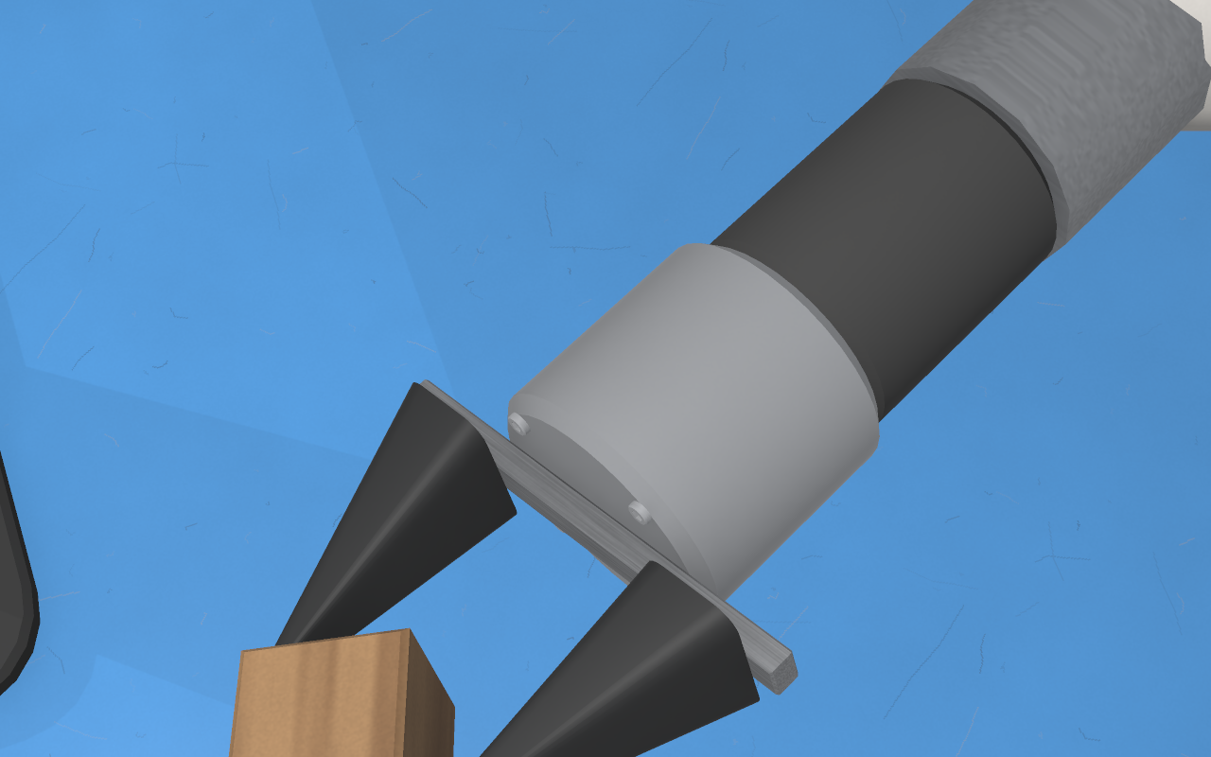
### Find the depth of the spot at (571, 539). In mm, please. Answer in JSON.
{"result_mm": 505}

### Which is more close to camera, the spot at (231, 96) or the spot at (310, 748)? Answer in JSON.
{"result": "spot at (310, 748)"}

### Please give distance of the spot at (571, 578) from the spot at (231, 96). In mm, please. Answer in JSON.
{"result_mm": 175}

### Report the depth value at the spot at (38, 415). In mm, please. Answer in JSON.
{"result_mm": 518}

